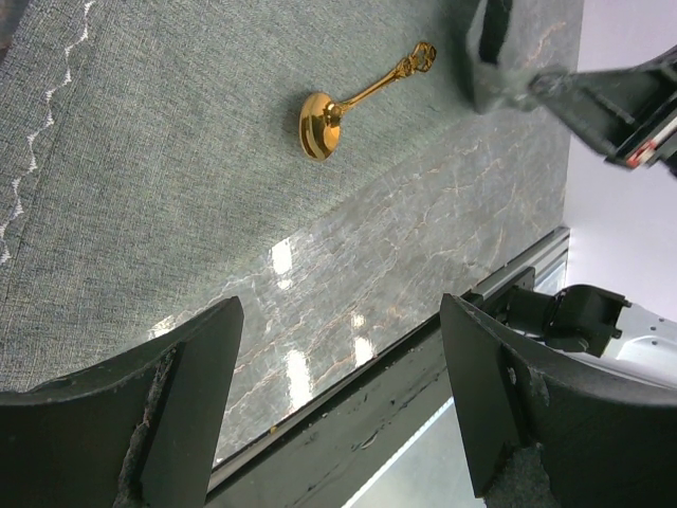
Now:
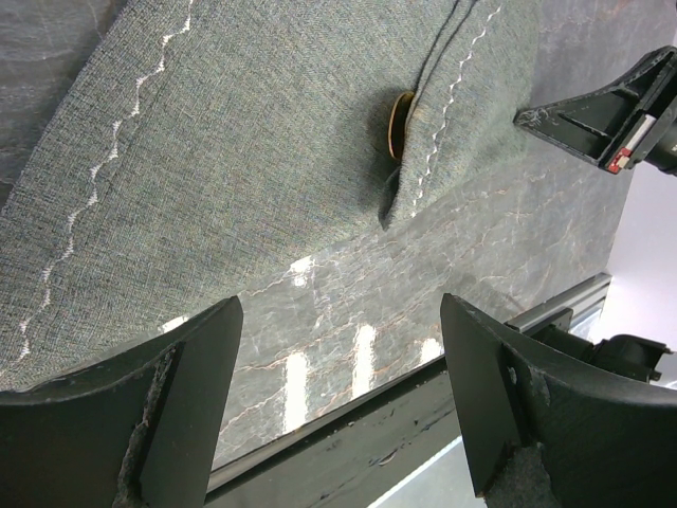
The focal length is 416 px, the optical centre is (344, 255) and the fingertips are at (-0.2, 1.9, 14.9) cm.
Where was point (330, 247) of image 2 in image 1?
[264, 255]
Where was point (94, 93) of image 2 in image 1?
out of view
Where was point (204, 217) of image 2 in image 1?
[127, 251]
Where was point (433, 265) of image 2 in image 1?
[377, 252]
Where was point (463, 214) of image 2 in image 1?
[398, 198]
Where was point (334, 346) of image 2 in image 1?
[290, 346]
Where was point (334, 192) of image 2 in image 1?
[256, 203]
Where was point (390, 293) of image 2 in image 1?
[338, 286]
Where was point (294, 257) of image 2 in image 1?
[226, 272]
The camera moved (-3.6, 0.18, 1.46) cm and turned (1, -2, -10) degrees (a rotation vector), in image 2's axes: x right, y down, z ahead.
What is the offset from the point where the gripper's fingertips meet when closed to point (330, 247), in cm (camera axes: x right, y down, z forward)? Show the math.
Same point in image 1: (264, 255)
Lens distortion: small
Without the rotation = (264, 255) rotated by (-1, 2, 10) degrees = (279, 250)
Disparity in x = 279 - 330 = -51 px
Pixels from centre = 279 - 344 = -65 px
Depth = (focal length * move right - pixels from centre * move ahead) / disparity = (416 * (-3.6) - (-65) * 1.46) / (-51) = (-1497.6 - (-94.9)) / (-51) = -1402.7 / (-51) = 27.5 cm
Right of the camera = (x - centre x) * depth / focal length = (330 - 344) * 27.5 / 416 = -0.9 cm
Down from the camera = (y - centre y) * depth / focal length = (247 - 255) * 27.5 / 416 = -0.5 cm
Offset = (right, down, depth) - fingertips = (-0.9, -0.5, 27.5) - (-0.2, 1.9, 14.9) = (-0.7, -2.4, 12.6) cm
If I closed now, would that point be between the fingertips? no
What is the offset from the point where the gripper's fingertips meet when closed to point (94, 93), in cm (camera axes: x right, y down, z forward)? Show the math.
Same point in image 1: out of view, so can't triangulate
Estimated depth: about 16.3 cm
Right of the camera = (x - centre x) * depth / focal length = (94 - 344) * 16.3 / 416 = -9.8 cm
Down from the camera = (y - centre y) * depth / focal length = (93 - 255) * 16.3 / 416 = -6.3 cm
Offset = (right, down, depth) - fingertips = (-9.8, -6.3, 16.3) - (-0.2, 1.9, 14.9) = (-9.6, -8.2, 1.4) cm
If I closed now, would that point be between the fingertips? no
